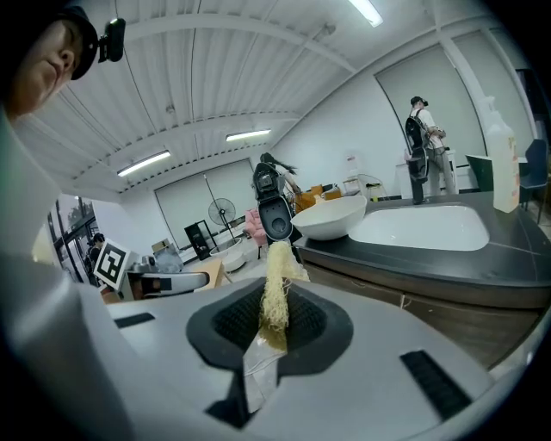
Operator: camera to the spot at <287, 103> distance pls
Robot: Roughly 2.55 m.
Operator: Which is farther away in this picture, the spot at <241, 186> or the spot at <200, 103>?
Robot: The spot at <241, 186>.
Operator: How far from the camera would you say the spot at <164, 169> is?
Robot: Roughly 3.06 m.
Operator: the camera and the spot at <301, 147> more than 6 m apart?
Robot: No.
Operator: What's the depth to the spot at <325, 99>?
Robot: Roughly 2.41 m.
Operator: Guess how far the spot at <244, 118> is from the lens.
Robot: Roughly 2.43 m.
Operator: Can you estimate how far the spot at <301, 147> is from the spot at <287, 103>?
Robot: Roughly 1.38 m.
